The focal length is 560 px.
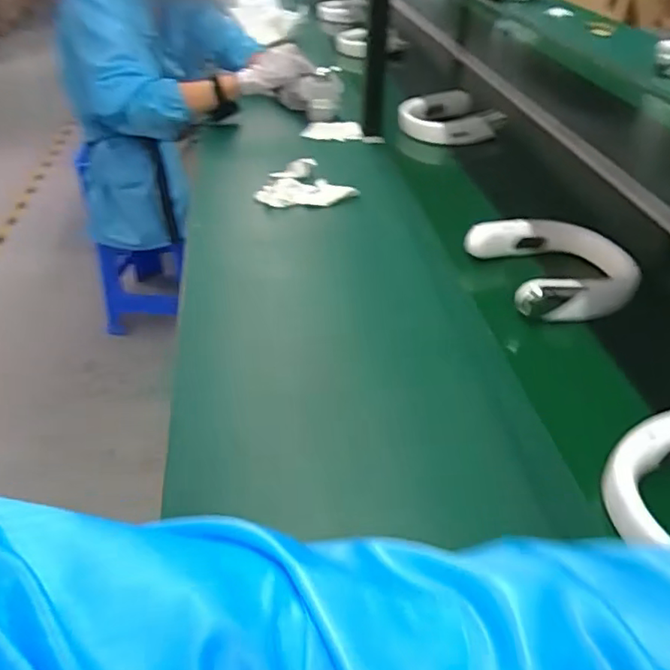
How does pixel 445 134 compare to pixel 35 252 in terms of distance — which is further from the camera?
pixel 35 252

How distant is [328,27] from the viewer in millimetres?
2300

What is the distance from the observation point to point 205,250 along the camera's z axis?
0.852 m

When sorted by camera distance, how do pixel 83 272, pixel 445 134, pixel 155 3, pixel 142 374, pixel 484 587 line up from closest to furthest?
pixel 484 587, pixel 445 134, pixel 155 3, pixel 142 374, pixel 83 272

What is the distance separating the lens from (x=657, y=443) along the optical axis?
20.82 inches

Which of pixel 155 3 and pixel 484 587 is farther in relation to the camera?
pixel 155 3

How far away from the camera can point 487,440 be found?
24.50 inches

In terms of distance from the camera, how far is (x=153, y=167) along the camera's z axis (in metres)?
1.510

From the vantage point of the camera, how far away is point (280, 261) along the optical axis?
0.835m

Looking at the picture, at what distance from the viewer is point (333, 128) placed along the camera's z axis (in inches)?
50.65

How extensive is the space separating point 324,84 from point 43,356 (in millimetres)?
1326

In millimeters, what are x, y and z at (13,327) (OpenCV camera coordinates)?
(-1148, -27, 2016)

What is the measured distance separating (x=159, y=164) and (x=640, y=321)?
1282 millimetres

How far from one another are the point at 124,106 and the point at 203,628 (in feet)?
3.991

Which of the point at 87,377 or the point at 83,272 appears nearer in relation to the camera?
the point at 87,377

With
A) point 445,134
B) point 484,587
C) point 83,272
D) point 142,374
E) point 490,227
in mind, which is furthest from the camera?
point 83,272

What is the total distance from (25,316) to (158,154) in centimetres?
93.4

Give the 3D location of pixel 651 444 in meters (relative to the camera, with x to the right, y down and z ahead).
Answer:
(0.299, 0.103, 0.529)

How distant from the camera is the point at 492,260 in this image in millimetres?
869

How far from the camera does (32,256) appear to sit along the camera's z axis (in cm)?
227.5

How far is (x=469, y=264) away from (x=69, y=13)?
1057mm

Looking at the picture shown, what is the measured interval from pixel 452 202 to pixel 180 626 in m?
0.915

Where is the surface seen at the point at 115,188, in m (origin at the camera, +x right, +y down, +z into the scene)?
(-0.603, -0.403, 1.561)
